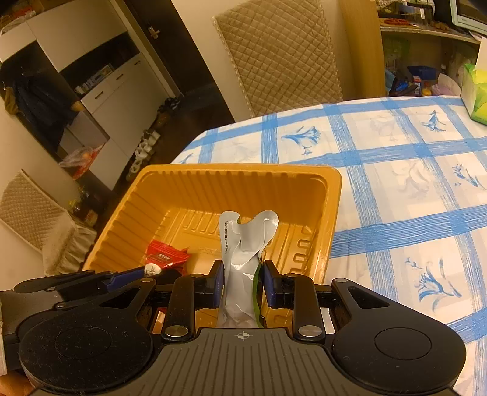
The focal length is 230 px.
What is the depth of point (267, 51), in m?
0.747
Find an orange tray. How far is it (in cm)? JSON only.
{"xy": [175, 205], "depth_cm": 32.9}
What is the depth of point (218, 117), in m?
2.030
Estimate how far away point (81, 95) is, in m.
1.557
